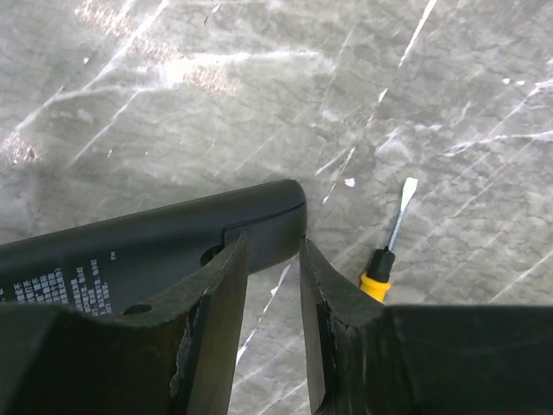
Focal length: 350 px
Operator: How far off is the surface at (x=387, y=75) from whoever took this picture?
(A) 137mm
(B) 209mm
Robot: (B) 209mm
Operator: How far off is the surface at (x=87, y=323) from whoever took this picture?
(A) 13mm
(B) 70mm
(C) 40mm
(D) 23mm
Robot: (C) 40mm
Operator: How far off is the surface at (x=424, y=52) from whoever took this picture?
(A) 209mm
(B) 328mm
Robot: (A) 209mm
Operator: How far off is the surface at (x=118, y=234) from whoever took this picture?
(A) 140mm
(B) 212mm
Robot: (A) 140mm
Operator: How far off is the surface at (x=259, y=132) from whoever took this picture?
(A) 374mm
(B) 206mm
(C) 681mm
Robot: (B) 206mm
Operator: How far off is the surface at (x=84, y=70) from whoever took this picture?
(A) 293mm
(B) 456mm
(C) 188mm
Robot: (C) 188mm
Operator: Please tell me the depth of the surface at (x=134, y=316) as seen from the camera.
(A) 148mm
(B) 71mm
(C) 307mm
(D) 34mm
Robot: (B) 71mm
